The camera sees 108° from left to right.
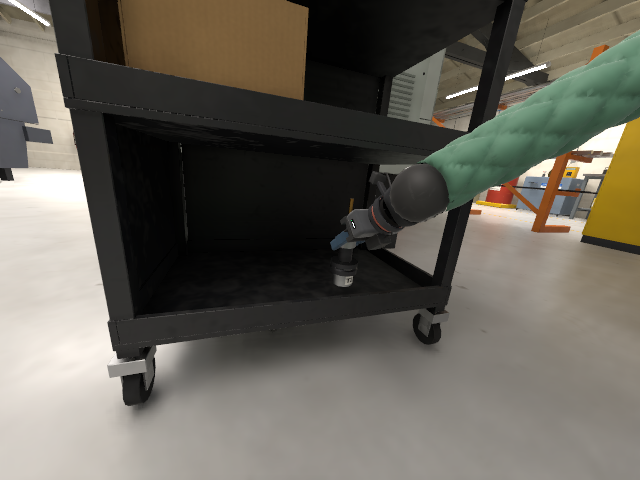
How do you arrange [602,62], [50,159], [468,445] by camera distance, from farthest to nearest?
[50,159]
[468,445]
[602,62]

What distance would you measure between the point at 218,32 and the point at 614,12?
7189mm

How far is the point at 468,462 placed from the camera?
0.410 m

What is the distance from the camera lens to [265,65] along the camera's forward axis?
396 millimetres

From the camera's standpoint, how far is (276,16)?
381mm

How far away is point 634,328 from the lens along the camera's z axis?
0.886 metres

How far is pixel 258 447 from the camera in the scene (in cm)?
40.5

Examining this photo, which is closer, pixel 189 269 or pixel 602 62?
pixel 602 62

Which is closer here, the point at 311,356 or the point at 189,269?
the point at 311,356

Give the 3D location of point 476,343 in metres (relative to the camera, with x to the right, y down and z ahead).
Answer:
(0.487, 0.322, 0.723)

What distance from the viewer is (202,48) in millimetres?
363

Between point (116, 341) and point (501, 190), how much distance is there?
7.572 metres

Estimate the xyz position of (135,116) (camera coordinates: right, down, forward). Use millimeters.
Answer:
(-256, -172, 323)

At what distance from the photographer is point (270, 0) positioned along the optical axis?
373 mm

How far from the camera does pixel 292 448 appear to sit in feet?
1.338

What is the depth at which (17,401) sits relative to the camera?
44.5 cm

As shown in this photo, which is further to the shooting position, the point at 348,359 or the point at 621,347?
the point at 621,347

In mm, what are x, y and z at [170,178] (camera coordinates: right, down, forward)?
(-470, -193, 730)

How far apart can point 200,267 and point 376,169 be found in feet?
2.442

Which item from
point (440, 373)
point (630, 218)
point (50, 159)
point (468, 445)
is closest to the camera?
point (468, 445)

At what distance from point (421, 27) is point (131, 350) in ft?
3.085

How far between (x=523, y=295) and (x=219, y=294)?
130.6 centimetres

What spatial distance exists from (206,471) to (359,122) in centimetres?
63.6
